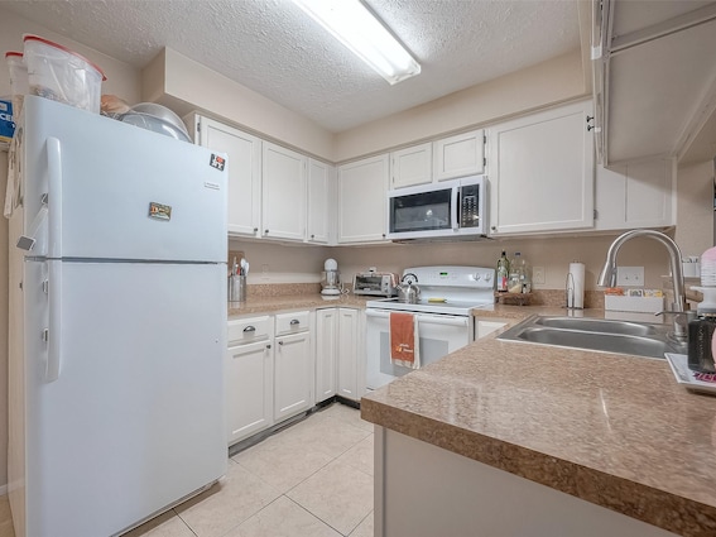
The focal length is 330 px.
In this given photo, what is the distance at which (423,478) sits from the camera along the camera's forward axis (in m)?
0.57

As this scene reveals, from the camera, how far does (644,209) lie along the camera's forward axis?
190 cm

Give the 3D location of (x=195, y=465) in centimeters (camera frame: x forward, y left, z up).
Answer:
(149, 77, -93)

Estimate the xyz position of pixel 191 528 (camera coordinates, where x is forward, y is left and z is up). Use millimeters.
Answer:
(1361, 723, -1120)

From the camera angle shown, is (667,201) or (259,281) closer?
(667,201)

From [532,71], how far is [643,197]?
100cm

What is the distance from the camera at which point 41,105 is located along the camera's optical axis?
104 centimetres

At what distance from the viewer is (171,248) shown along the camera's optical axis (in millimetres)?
1393

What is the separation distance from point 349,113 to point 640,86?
1.96 metres

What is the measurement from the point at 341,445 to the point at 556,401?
5.75ft

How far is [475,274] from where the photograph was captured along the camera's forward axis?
2.56m

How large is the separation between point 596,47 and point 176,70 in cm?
206

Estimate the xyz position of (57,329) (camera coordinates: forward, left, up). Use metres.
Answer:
(1.04, 1.02, -0.20)

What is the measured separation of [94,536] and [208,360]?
2.37 ft

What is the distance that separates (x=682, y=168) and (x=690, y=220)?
278mm

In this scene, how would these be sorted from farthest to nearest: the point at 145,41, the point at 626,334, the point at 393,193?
the point at 393,193 → the point at 145,41 → the point at 626,334

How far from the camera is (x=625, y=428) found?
507 millimetres

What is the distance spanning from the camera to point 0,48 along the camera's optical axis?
60.3 inches

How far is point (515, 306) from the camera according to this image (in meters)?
2.27

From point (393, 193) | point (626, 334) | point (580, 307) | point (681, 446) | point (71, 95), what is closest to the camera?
point (681, 446)

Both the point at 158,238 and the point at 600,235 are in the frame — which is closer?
the point at 158,238

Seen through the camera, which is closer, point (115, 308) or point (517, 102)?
point (115, 308)

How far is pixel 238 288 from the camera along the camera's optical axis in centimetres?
238
